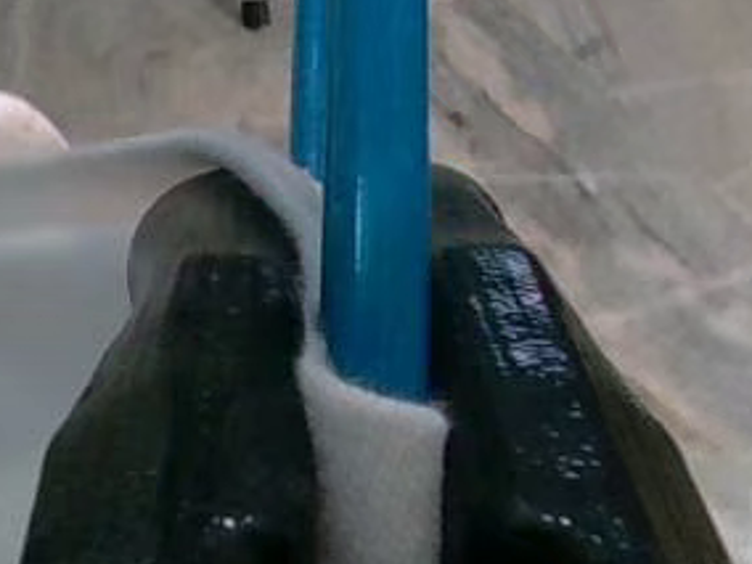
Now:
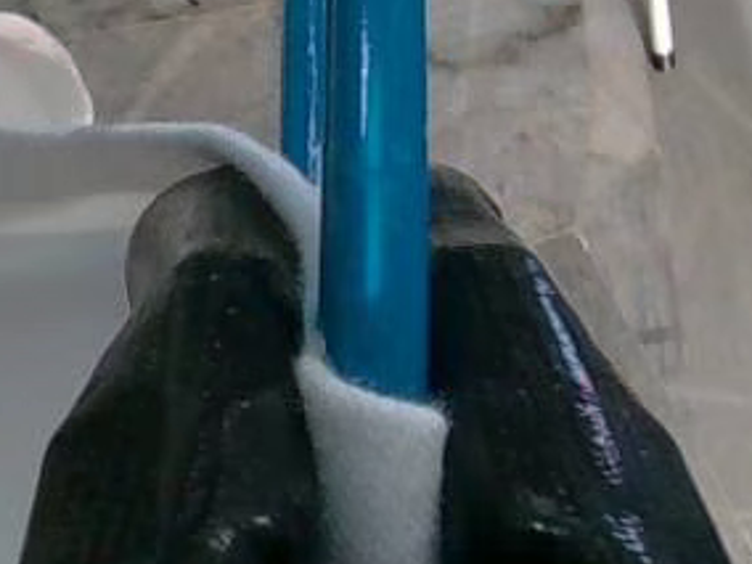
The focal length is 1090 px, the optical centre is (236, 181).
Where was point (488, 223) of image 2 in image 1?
on the gripper
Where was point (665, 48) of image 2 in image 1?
out of view
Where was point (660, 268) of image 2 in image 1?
out of view
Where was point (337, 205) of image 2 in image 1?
on the gripper
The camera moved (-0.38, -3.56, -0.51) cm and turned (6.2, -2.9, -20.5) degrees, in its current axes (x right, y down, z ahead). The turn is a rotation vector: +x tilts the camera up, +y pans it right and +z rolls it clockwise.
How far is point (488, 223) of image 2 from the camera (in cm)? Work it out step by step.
Same point in image 1: it moves with the camera, so can't triangulate
Depth: about 7.8 cm
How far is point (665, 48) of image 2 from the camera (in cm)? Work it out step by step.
Same point in image 1: out of view, so can't triangulate
Depth: about 133.0 cm
